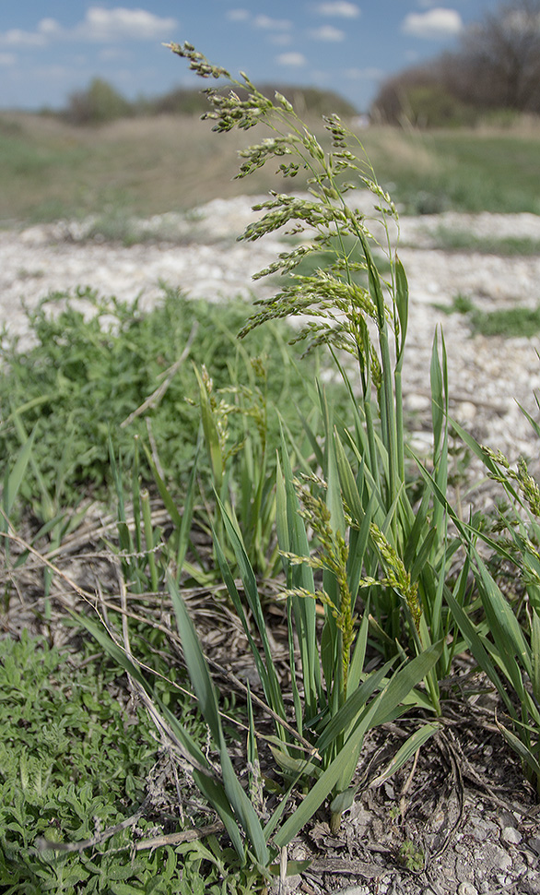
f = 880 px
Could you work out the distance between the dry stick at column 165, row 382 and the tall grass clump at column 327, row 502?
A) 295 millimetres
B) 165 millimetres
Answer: A
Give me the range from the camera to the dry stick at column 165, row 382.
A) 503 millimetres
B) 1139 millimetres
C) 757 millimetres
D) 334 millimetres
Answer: C
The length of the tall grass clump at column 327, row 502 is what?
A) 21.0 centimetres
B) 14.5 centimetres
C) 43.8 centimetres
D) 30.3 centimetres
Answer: C
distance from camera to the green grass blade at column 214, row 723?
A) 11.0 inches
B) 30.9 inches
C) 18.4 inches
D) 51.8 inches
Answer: C
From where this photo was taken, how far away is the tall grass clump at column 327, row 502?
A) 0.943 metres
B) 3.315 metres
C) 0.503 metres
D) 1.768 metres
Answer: C
